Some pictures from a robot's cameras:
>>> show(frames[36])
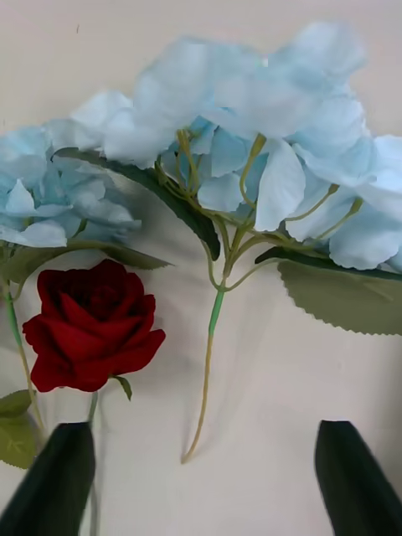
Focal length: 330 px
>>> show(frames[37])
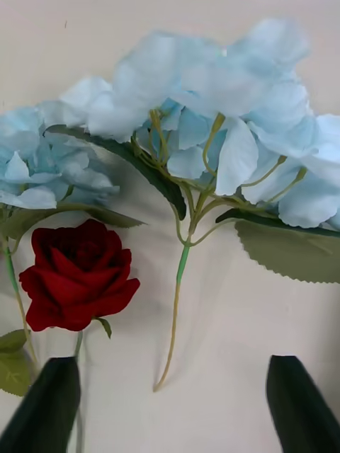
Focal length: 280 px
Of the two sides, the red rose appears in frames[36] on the left.
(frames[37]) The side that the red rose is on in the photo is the left.
